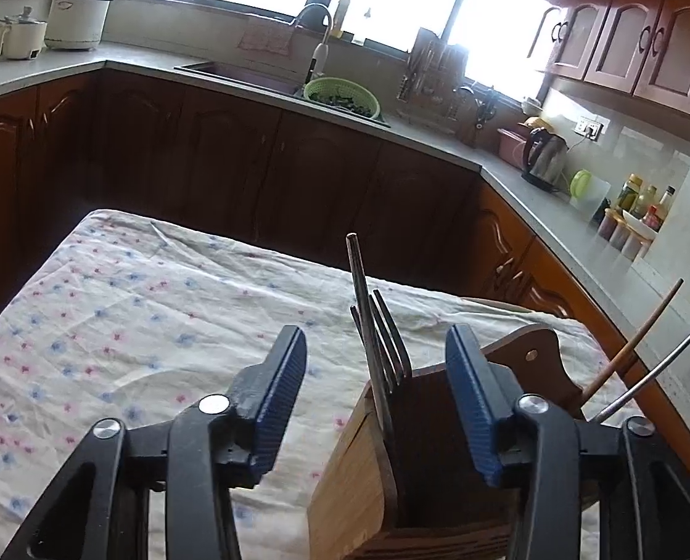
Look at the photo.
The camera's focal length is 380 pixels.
Could you estimate how far pixel <520, 169> is from the camera? Answer in inches.
=> 58.2
What is the depth value of pixel <279, 367>? Answer in inches.
=> 3.9
Depth of pixel <259, 373> from the viewer? Answer in inches.
=> 3.8
I'd like the distance from the camera to pixel <389, 257>. Answer in inches.
=> 56.0
depth of pixel <412, 143> relative to pixel <313, 322>, how much more
Answer in inches.
=> 31.5
Estimate the true distance between pixel <279, 155> and pixel <389, 257>. Answer in inches.
=> 21.6
Give me the range from the camera to pixel <279, 155>. Answer in inches.
=> 47.7
